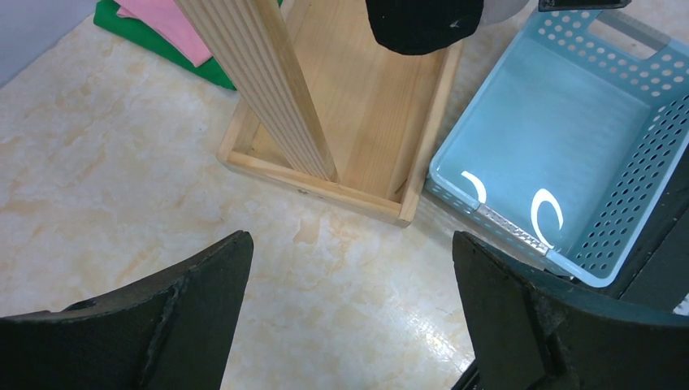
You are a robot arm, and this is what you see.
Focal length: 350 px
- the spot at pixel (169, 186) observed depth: 17.7 inches
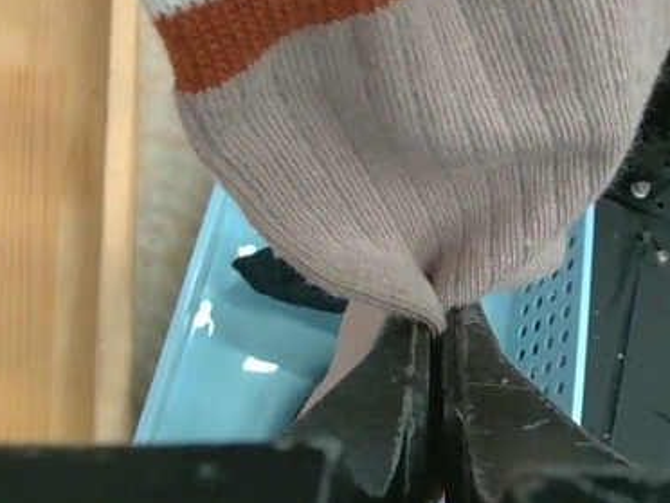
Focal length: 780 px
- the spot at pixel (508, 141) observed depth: 4.3 inches
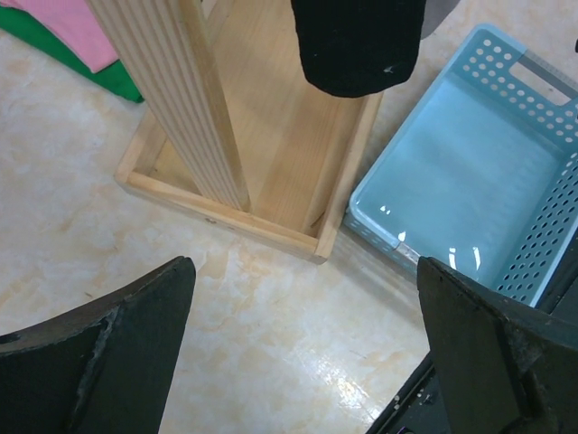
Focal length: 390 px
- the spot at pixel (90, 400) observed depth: 3.1 inches
